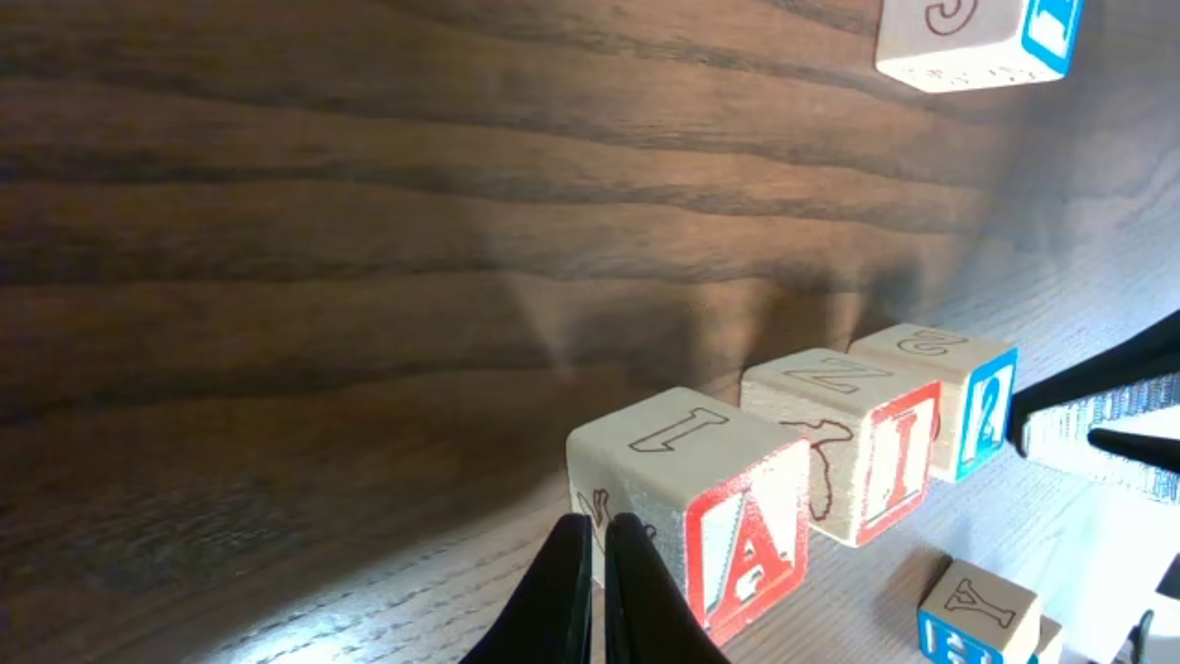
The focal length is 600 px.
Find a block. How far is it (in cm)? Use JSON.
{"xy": [861, 406], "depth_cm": 11.3}
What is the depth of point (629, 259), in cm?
10.8
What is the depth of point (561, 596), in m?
0.067
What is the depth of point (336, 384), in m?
0.082
